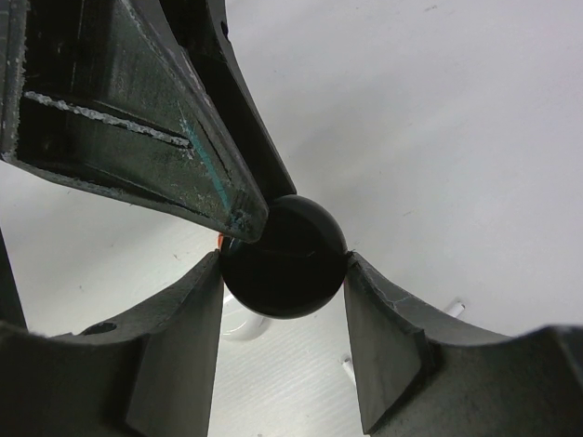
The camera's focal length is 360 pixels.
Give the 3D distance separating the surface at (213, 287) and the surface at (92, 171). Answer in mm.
56 mm.
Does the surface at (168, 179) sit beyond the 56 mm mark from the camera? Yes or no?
Yes.
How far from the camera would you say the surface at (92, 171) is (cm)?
11.9 cm.
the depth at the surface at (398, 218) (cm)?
27.2 cm.
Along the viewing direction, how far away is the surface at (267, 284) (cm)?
13.3 cm.
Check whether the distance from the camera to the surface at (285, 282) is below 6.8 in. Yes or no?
Yes.
